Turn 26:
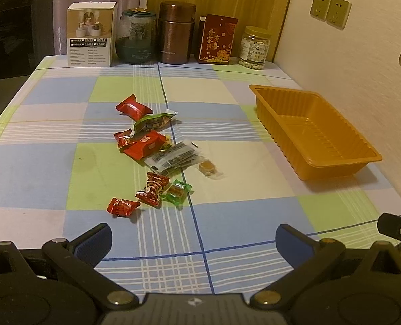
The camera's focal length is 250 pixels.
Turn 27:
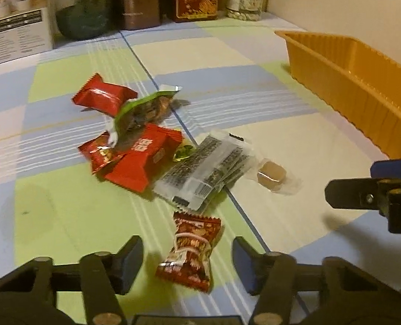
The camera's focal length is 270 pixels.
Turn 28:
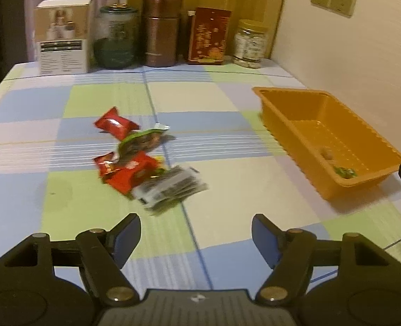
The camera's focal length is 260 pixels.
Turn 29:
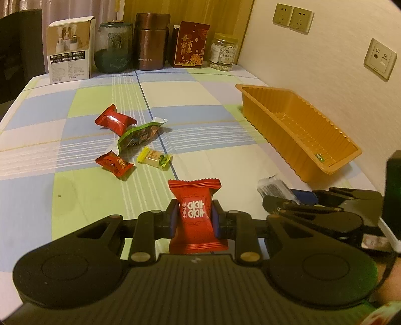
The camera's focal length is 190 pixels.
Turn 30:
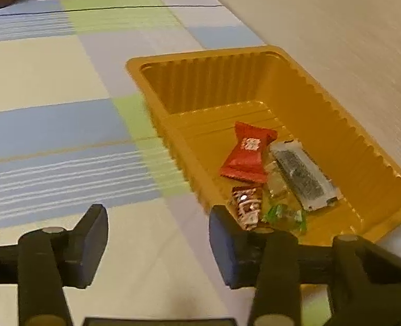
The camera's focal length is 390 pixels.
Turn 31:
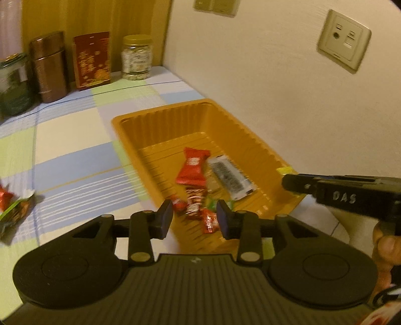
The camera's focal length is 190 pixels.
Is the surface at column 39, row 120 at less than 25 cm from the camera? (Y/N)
N
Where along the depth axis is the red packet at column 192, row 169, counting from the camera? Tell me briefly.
About 28.9 cm from the camera.
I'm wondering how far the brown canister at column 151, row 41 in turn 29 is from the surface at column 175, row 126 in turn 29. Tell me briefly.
Somewhere around 34.1 cm.
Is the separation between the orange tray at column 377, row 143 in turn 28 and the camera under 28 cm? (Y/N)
N
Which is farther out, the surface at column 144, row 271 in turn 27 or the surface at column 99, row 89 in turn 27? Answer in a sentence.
The more distant is the surface at column 99, row 89 in turn 27.
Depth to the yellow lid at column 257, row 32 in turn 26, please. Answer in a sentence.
It's 74.2 cm away.
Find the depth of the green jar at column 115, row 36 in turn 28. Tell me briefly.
Approximately 57.7 cm.
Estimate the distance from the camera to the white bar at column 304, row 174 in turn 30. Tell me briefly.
39.3 cm.
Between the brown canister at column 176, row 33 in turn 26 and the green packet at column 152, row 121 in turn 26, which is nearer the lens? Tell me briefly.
the green packet
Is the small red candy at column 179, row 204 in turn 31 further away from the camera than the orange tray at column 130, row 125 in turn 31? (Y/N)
N
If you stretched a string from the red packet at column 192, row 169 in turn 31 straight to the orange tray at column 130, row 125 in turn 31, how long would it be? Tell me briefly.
About 12.6 cm, straight-line.
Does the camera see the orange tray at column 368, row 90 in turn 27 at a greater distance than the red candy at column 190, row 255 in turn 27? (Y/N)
Y
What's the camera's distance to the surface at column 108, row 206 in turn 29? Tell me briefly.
Somewhere near 20.5 cm.
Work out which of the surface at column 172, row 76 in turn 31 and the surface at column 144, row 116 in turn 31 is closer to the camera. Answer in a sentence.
The surface at column 144, row 116 in turn 31 is closest.
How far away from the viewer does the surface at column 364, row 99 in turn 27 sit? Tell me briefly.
Roughly 26.8 cm from the viewpoint.
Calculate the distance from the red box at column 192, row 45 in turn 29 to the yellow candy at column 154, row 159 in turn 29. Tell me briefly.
Close to 47.4 cm.
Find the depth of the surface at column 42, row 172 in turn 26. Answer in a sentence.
That's 34.0 cm.
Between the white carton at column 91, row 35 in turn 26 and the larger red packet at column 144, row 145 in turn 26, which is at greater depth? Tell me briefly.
The white carton, I'd say.
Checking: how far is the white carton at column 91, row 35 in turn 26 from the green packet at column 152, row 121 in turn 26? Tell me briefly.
~37.5 cm
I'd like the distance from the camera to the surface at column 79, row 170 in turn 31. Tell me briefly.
Maybe 27.6 cm.
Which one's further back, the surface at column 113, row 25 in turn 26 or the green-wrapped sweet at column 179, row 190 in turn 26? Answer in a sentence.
The surface at column 113, row 25 in turn 26 sits farther back.
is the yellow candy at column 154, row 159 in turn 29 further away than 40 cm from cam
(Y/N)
N
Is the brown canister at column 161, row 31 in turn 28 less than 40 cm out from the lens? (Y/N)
N
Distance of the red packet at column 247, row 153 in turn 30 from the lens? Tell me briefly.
39.0 cm or so.
